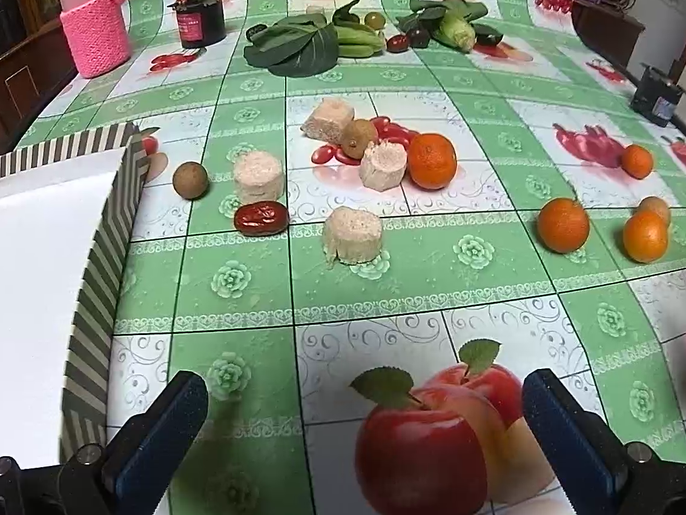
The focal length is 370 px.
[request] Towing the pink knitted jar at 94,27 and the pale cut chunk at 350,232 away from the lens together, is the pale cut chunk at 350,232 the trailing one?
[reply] yes
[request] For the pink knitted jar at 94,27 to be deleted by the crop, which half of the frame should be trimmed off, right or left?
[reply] left
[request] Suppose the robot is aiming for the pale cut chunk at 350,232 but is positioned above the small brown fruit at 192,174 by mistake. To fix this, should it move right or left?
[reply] right
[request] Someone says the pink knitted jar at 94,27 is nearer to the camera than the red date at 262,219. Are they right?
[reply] no
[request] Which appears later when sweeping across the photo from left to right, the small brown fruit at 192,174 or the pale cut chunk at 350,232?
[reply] the pale cut chunk
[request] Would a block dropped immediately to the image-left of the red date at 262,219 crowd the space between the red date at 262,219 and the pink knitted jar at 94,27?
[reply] yes
